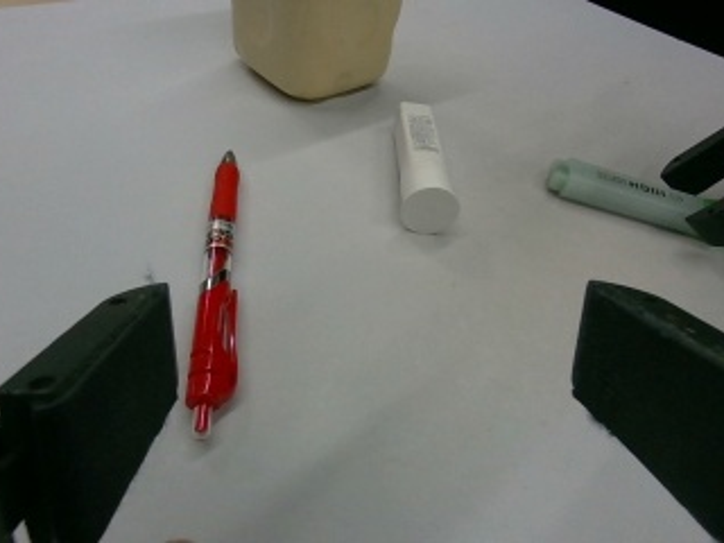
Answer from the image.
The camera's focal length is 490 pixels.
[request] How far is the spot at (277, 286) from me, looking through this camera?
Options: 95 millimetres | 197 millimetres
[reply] 197 millimetres
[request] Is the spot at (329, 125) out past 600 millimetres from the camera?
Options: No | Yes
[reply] No
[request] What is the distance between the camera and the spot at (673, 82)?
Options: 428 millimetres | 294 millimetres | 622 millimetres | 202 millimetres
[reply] 428 millimetres
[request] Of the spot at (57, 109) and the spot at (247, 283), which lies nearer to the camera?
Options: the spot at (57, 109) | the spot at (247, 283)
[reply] the spot at (247, 283)
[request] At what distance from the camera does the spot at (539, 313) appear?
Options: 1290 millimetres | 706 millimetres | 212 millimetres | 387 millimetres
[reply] 212 millimetres
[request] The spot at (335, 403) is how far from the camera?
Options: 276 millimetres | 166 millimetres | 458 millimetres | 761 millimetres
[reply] 166 millimetres
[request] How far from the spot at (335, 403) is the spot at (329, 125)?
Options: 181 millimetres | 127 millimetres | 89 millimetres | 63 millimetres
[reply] 181 millimetres
